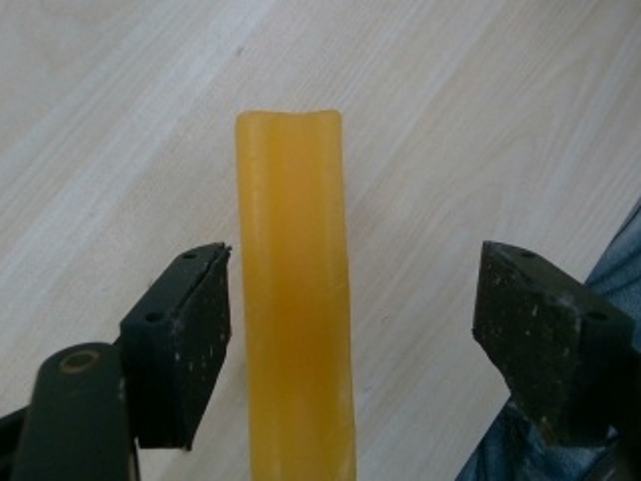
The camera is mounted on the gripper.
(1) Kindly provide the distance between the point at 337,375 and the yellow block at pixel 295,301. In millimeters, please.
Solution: 24
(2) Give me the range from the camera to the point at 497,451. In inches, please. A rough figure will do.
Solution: 9
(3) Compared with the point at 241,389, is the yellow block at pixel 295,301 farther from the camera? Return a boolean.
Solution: false
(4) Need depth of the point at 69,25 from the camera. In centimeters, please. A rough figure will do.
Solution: 18
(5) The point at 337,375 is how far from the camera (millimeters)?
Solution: 119
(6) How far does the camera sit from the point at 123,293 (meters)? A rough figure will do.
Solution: 0.18
